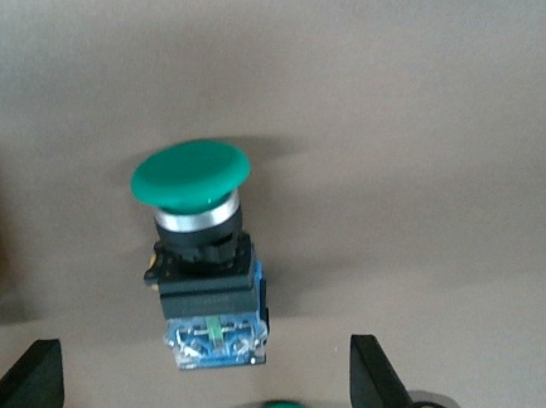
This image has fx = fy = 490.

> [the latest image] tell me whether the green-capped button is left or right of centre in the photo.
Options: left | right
left
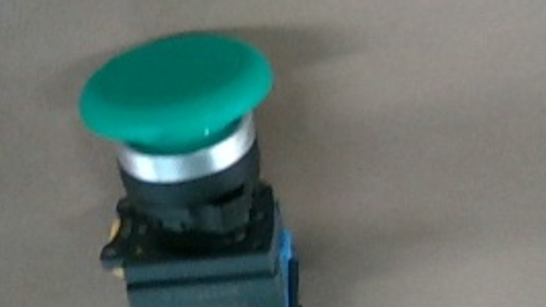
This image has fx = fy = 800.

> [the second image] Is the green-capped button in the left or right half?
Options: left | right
left
